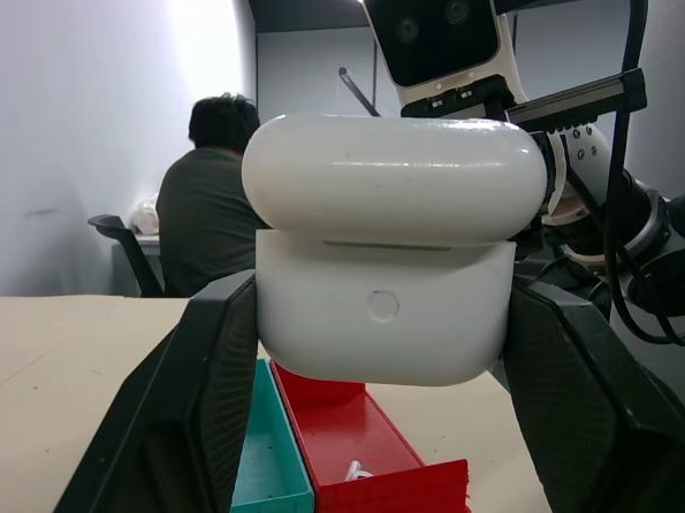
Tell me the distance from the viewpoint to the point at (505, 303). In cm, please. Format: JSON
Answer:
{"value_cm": 8.9}
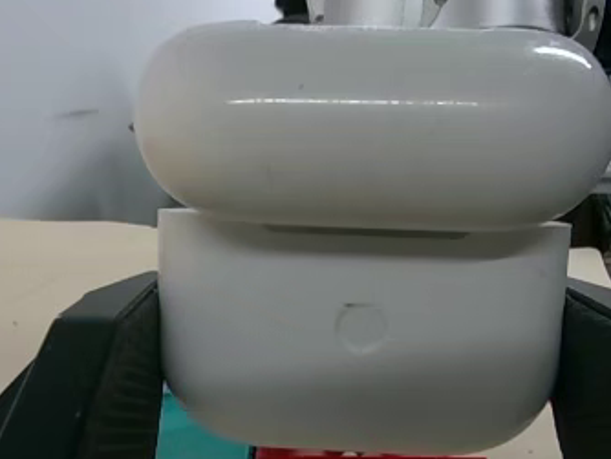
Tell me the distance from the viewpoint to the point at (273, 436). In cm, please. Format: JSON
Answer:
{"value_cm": 8.8}
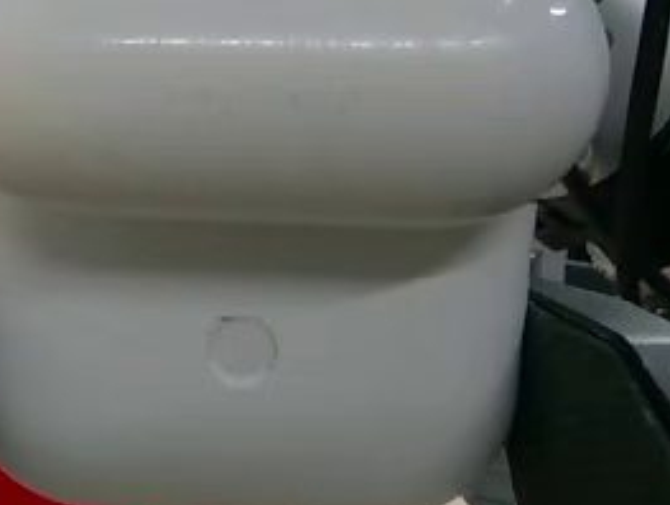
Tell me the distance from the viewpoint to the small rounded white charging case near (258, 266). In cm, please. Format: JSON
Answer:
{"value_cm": 8.4}
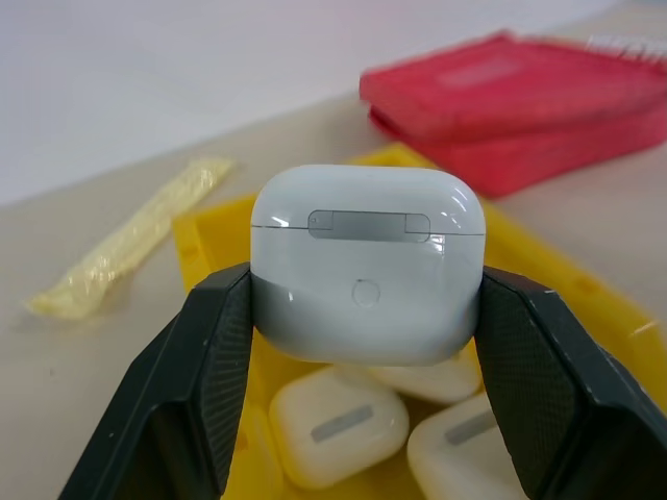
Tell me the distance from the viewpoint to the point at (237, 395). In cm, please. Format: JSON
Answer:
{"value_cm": 7.7}
